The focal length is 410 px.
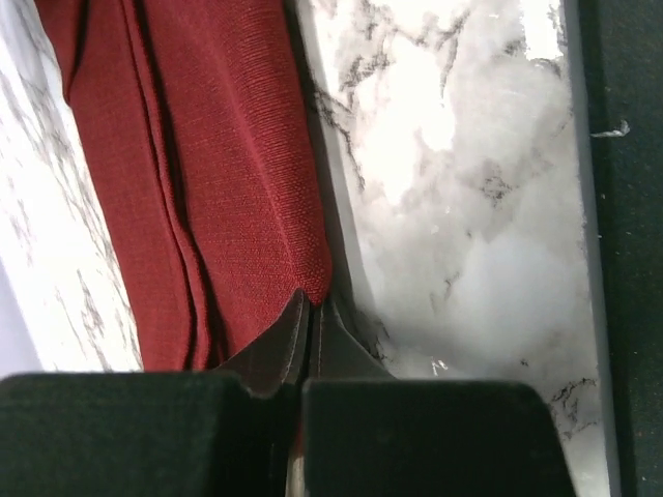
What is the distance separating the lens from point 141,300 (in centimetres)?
22.3

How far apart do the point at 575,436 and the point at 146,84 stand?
0.665 feet

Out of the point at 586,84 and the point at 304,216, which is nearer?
the point at 586,84

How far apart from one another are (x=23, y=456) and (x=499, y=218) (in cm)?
10.3

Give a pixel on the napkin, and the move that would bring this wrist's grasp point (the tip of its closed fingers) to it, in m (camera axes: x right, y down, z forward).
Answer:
(229,155), offset (-0.035, -0.058, 0.012)

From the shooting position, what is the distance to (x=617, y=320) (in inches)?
3.74

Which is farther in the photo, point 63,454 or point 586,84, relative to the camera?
point 586,84

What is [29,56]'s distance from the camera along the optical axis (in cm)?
27.9

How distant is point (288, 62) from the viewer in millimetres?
124

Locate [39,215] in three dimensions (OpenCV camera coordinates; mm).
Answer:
(-276, -35, 376)

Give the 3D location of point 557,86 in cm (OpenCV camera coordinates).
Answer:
(4.9, -3.7, 8.8)

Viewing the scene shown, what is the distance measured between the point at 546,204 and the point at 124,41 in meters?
0.186

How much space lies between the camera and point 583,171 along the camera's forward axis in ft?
0.295

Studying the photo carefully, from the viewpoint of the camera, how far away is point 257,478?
56mm

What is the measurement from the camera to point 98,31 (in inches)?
7.45

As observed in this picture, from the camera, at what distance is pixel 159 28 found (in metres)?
0.165

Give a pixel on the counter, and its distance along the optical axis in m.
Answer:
[467,185], 0.108 m

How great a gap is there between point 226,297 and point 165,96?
0.092 m

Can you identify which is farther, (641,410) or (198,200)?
(198,200)
